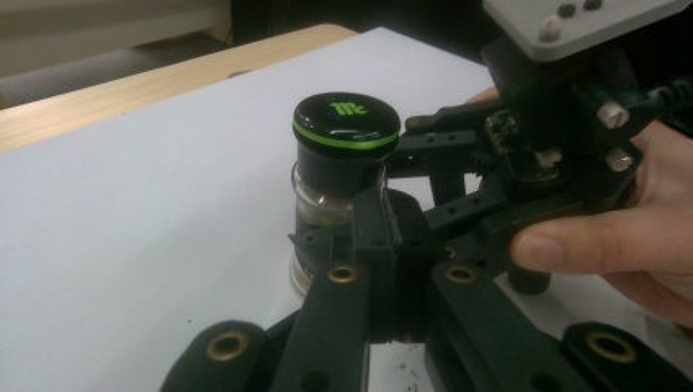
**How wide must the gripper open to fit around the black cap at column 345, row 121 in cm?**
3.5 centimetres

